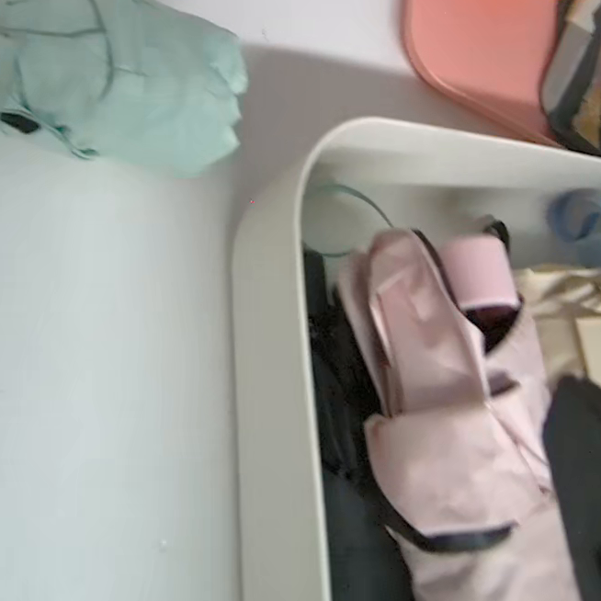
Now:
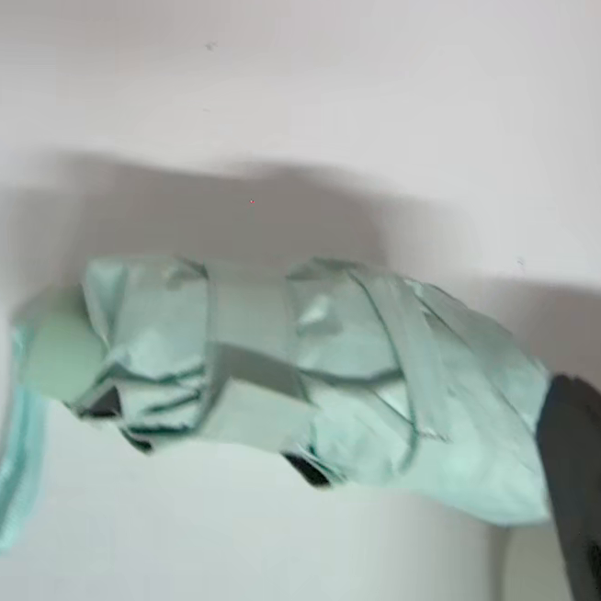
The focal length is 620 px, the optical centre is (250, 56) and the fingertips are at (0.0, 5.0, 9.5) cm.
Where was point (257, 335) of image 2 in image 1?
out of view
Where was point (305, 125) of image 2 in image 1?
out of view
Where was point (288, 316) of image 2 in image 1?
out of view
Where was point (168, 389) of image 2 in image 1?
out of view
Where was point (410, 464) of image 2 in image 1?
[107, 94]
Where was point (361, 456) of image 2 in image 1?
[64, 94]
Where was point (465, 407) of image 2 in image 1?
[161, 54]
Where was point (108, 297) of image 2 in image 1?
out of view
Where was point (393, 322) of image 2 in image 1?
out of view
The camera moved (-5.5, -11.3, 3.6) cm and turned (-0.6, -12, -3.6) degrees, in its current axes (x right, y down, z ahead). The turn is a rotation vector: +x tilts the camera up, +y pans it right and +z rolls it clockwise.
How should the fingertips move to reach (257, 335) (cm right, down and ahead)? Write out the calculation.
Match in image 1: out of view, so can't triangulate
Depth ≈ 20.5 cm
Right of the camera ≈ 0.2 cm
Down from the camera ≈ 8.7 cm
From the fingertips = (right, down, depth) - fingertips = (0.2, 8.7, 20.5) - (0.0, 5.0, 9.5) = (0.2, 3.7, 11.0) cm
If I closed now, would that point be between the fingertips? no
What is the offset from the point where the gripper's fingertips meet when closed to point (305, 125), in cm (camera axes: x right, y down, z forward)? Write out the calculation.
Match in image 1: out of view, so can't triangulate
Depth ≈ 30.7 cm
Right of the camera ≈ 2.7 cm
Down from the camera ≈ 3.2 cm
From the fingertips = (right, down, depth) - fingertips = (2.7, 3.2, 30.7) - (0.0, 5.0, 9.5) = (2.7, -1.8, 21.2) cm
If I closed now, would that point be between the fingertips? no
